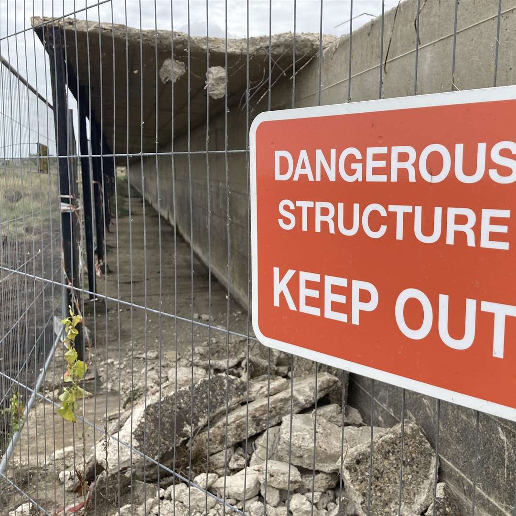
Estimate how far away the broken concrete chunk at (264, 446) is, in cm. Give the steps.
Opposite edges: (279, 426), (250, 465)
Physical size ≈ 30.8 cm
Size in the image = √((279 - 250)² + (465 - 426)²) = 49 px
Focal length ≈ 560 px
Depth = focal length × physical size / size in the image = 560 × 30.8 / 49 = 352.0 cm
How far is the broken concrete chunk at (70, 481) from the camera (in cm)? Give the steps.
Opposite edges: (69, 468), (69, 491)
Physical size ≈ 13.7 cm
Size in the image = 491 - 468 = 23 px
Depth = focal length × physical size / size in the image = 560 × 13.7 / 23 = 333.6 cm
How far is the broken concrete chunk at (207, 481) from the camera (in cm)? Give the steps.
Opposite edges: (193, 478), (218, 478)
Physical size ≈ 14.4 cm
Size in the image = 218 - 193 = 25 px
Depth = focal length × physical size / size in the image = 560 × 14.4 / 25 = 322.6 cm
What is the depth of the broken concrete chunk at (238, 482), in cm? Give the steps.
Opposite edges: (211, 490), (258, 472)
Physical size ≈ 28.6 cm
Size in the image = √((258 - 211)² + (490 - 472)²) = 50 px
Depth = focal length × physical size / size in the image = 560 × 28.6 / 50 = 320.3 cm
